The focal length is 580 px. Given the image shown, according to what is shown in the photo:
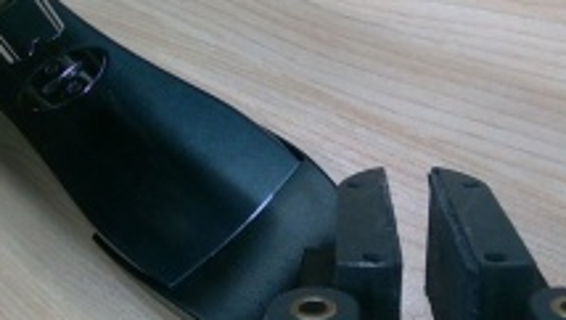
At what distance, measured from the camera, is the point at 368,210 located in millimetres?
82

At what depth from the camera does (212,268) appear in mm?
131

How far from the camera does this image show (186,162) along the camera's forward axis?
0.490 feet

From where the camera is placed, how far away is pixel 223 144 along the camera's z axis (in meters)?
0.150

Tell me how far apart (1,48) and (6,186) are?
42 millimetres

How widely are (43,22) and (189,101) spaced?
46 mm

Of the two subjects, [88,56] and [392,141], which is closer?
[392,141]

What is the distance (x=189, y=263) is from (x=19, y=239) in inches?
2.50

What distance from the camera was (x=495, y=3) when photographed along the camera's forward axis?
179 mm

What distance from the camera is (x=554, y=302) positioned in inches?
2.52

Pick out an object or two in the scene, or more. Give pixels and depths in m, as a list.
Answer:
- small metal hinge [64,83]: 0.177 m

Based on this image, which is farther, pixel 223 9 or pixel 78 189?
pixel 223 9

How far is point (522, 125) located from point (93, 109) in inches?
4.67

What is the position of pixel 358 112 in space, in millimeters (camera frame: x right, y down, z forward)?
(22, -14, 166)

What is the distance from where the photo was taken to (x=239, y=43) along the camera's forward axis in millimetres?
198

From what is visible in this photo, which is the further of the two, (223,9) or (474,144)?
(223,9)

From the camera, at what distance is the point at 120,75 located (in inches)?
6.90

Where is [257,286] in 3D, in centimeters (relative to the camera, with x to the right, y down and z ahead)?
(-0.5, 2.7, 12.4)
